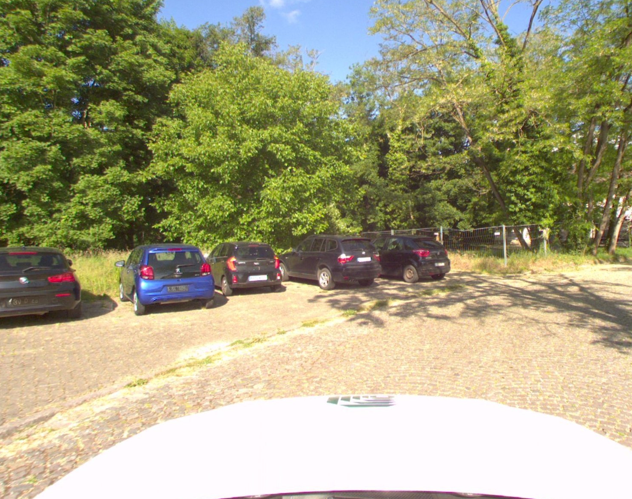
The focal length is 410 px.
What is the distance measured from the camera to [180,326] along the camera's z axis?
7923mm

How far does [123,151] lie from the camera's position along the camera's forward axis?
21.5 meters

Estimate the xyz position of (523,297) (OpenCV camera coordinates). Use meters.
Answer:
(5.25, 1.19, 10.01)

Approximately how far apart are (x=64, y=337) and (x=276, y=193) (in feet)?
38.3

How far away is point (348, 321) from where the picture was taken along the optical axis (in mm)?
7954

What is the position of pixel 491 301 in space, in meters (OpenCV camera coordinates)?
(4.24, 1.22, 9.60)

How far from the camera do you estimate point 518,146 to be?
18.2 m

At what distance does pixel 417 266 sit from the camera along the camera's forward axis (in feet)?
45.2

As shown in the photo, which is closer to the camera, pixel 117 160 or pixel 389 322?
pixel 389 322

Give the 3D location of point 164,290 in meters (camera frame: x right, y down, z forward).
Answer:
(-2.98, 0.80, 8.72)

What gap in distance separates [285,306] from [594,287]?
348 inches

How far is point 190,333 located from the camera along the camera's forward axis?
290 inches

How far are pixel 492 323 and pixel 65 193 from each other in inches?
951

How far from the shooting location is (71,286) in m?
8.07

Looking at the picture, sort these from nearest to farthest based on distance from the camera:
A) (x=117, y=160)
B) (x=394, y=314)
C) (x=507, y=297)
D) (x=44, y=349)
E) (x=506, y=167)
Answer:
(x=44, y=349) → (x=394, y=314) → (x=507, y=297) → (x=506, y=167) → (x=117, y=160)

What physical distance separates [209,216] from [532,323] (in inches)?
605

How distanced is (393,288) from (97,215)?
14137mm

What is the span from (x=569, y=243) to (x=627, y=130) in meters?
5.87

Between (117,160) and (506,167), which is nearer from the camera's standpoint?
(506,167)

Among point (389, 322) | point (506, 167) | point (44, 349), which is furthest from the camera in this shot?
point (506, 167)

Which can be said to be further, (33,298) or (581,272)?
(581,272)

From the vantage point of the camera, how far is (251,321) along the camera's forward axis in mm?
8269

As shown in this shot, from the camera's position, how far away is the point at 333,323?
7987 millimetres
